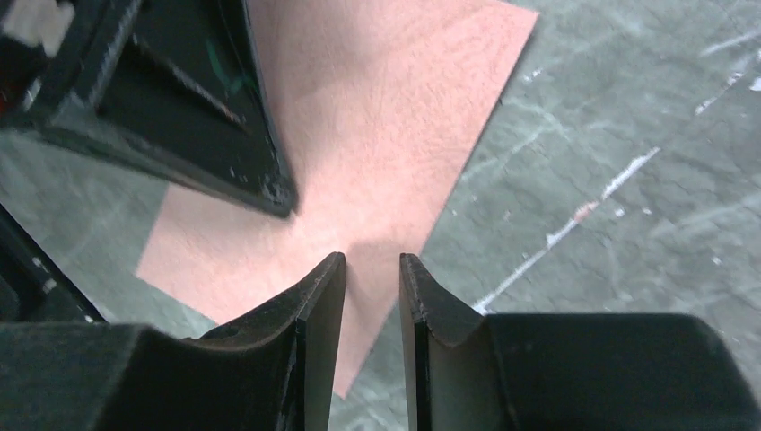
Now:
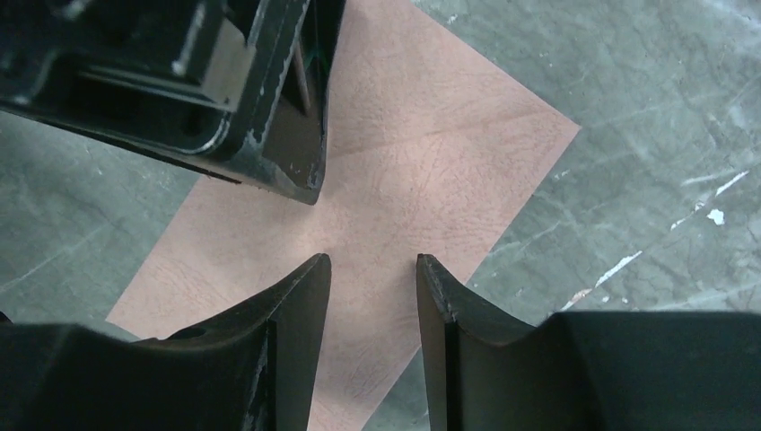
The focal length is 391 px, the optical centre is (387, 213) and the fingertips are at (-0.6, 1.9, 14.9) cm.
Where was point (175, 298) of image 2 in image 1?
[181, 253]
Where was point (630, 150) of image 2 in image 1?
[617, 28]
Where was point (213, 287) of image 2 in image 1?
[208, 242]
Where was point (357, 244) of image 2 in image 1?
[325, 185]
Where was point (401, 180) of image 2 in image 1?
[355, 113]
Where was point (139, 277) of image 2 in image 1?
[153, 238]
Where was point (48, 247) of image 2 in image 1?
[90, 222]
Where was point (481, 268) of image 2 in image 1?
[457, 193]
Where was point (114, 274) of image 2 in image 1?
[136, 238]
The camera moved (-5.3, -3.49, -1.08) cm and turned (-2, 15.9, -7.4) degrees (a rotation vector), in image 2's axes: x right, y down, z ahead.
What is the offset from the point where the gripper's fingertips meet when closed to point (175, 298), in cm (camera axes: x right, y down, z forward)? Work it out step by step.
In image 1: (181, 253)
Lens distortion: small
Corrected for the turn = (181, 253) rotated by (2, -15.9, 7.4) degrees = (11, 206)
Shift in x = 11 − 175 = -164 px
Pixels from centre = 11 − 387 = -376 px
Depth = (focal length × move right − pixels from centre × move ahead) ÷ shift = (391 × (-5.3) − (-376) × (-1.08)) ÷ (-164) = (-2072.3 − 406.08) ÷ (-164) = -2478.38 ÷ (-164) = 15.1 cm
Right of the camera = (x − centre x) × depth ÷ focal length = (175 − 387) × 15.1 ÷ 391 = -8.2 cm
Down from the camera = (y − centre y) × depth ÷ focal length = (298 − 213) × 15.1 ÷ 391 = 3.3 cm
Offset = (right, down, depth) − fingertips = (-8.2, 3.3, 15.1) − (-0.6, 1.9, 14.9) = (-7.6, 1.4, 0.2) cm
Would the fingertips close on that exact spot? no
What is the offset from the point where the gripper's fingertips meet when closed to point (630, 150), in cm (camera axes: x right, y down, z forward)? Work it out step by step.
In image 1: (617, 28)
Lens distortion: small
Corrected for the turn = (617, 28) rotated by (2, -15.9, 7.4) degrees = (511, 56)
Shift in x = 511 − 630 = -119 px
Pixels from centre = 511 − 387 = 124 px
Depth = (focal length × move right − pixels from centre × move ahead) ÷ shift = (391 × (-5.3) − 124 × (-1.08)) ÷ (-119) = (-2072.3 − (-133.92)) ÷ (-119) = -1938.38 ÷ (-119) = 16.3 cm
Right of the camera ≈ 10.3 cm
Down from the camera ≈ -2.7 cm
Offset = (right, down, depth) − fingertips = (10.3, -2.7, 16.3) − (-0.6, 1.9, 14.9) = (10.9, -4.6, 1.4) cm
Would the fingertips close on that exact spot? no
